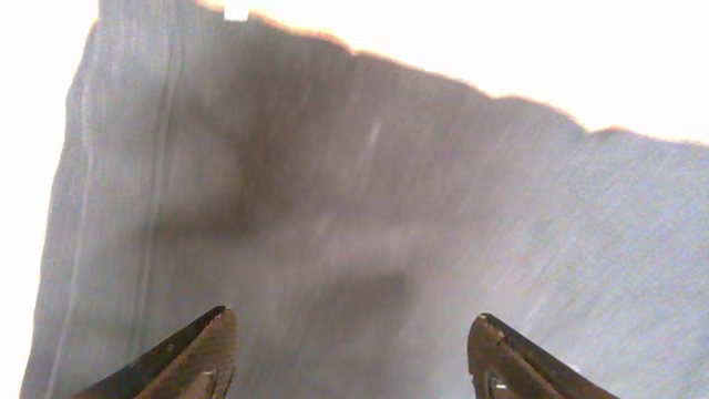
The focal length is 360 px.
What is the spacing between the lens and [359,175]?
0.131 metres

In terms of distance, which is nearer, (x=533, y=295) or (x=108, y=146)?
(x=108, y=146)

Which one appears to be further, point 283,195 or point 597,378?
point 597,378

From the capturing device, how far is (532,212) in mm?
140

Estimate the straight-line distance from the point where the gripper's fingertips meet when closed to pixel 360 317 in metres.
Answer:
0.043

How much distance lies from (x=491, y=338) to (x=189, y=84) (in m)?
0.120

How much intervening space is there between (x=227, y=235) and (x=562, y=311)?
0.135 metres

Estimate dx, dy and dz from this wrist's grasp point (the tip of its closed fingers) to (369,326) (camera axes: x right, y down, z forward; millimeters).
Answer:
(6, 15, 43)

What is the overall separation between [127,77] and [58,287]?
7.7cm

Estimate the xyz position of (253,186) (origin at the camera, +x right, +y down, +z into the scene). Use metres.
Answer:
(-0.036, -0.005, 0.128)

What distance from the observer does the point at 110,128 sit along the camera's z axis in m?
0.121

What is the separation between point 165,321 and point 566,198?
15.9 centimetres

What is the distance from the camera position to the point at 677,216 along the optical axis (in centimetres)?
14.6

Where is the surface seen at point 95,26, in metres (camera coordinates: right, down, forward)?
(-0.085, -0.057, 0.117)

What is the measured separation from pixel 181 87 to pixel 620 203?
0.172 meters

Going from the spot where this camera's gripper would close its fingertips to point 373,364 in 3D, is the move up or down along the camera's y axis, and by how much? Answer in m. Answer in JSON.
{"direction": "down", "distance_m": 0.030}

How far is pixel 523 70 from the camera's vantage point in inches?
5.24

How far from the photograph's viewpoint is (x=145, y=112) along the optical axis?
0.121m

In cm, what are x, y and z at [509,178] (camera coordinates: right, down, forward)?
(5.8, -0.8, 13.7)

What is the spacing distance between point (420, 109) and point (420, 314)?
78 mm

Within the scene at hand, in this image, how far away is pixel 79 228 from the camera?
12.3cm

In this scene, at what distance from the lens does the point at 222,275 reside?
0.426 feet

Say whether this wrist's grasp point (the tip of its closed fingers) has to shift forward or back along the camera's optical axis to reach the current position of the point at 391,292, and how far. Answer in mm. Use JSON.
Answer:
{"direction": "forward", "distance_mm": 42}

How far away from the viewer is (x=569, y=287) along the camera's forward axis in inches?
5.70
